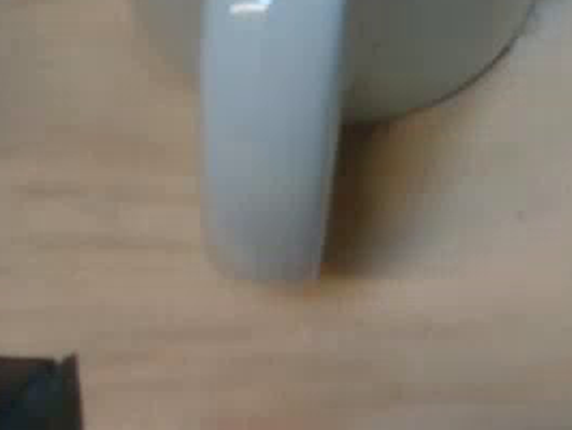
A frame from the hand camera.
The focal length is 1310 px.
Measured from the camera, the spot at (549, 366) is 9 inches away.
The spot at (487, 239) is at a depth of 9 inches.
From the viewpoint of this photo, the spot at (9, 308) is 9 inches away.
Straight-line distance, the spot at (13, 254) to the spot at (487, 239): 3 inches.
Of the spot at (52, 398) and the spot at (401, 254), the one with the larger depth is the spot at (401, 254).
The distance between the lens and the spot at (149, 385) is 9 inches.
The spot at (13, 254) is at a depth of 9 inches.
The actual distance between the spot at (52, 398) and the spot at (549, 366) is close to 5 inches.
